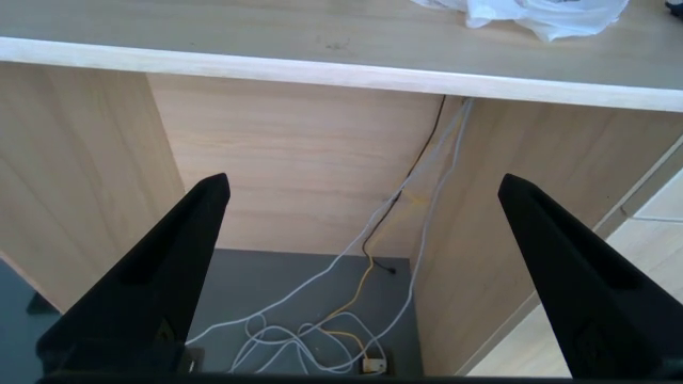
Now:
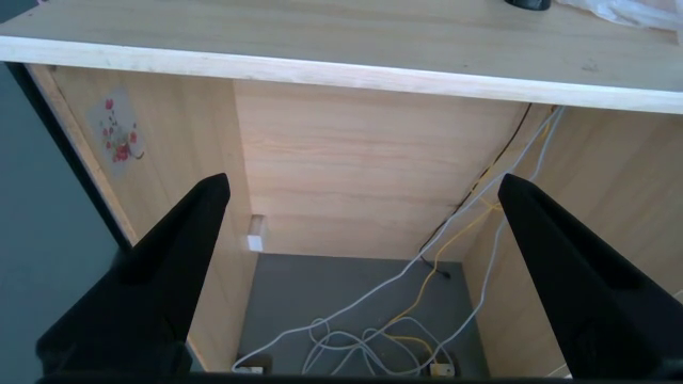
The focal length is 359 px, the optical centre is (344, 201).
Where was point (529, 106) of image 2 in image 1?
[444, 98]
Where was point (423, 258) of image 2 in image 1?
[366, 253]
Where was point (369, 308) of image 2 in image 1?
[309, 303]
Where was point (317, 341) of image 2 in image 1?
[251, 336]
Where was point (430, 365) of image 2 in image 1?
[362, 360]
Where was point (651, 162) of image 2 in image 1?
[529, 151]
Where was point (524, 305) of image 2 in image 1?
[447, 300]
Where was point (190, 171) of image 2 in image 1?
[68, 158]
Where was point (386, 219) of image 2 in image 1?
[324, 213]
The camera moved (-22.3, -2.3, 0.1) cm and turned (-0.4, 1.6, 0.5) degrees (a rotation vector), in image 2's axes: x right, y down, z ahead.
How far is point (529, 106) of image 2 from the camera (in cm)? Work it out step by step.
Same point in image 1: (444, 98)
Lens distortion: small
Without the rotation = (444, 98) rotated by (0.4, -1.6, -0.5) degrees = (433, 95)
Shift in x = 433 - 529 = -96 px
Pixels from centre = 433 - 344 = 89 px
Depth = (focal length * move right - pixels from centre * move ahead) / shift = (359 * (-22.3) - 89 * 0.1) / (-96) = (-8005.7 - 8.9) / (-96) = -8014.6 / (-96) = 83.5 cm
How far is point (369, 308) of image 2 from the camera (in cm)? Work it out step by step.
Same point in image 1: (309, 303)
Lens distortion: small
Without the rotation = (309, 303) rotated by (0.4, -1.6, -0.5) degrees = (300, 301)
Shift in x = 300 - 369 = -69 px
Pixels from centre = 300 - 344 = -44 px
Depth = (focal length * move right - pixels from centre * move ahead) / shift = (359 * (-22.3) - (-44) * 0.1) / (-69) = (-8005.7 - (-4.4)) / (-69) = -8001.3 / (-69) = 116.0 cm
